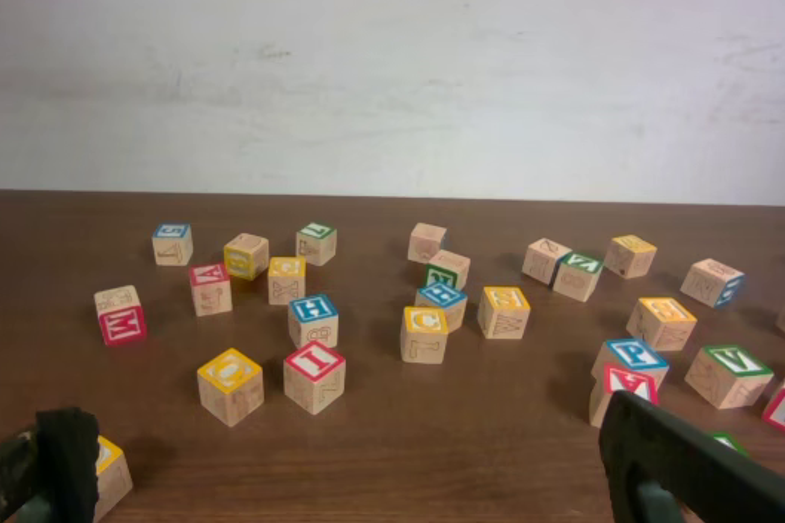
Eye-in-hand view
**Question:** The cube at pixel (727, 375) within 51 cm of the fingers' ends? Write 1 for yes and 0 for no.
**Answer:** 1

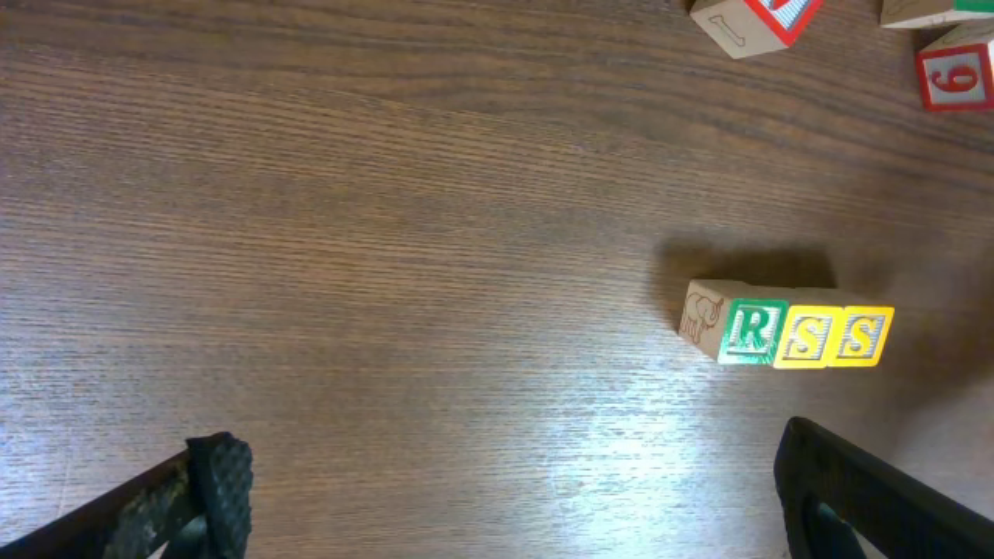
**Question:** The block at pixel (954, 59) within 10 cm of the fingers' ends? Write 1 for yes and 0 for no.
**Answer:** 0

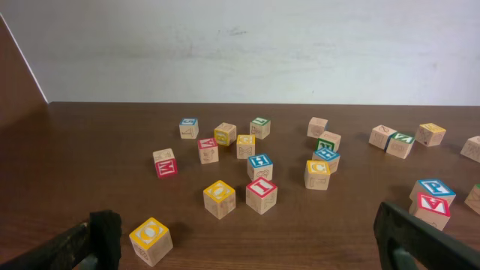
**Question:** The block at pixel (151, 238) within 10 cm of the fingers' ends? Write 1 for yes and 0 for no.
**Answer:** 0

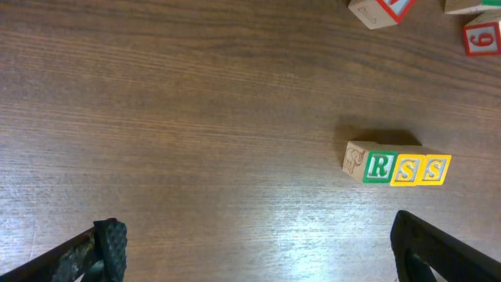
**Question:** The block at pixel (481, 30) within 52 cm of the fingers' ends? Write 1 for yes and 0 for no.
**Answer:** 1

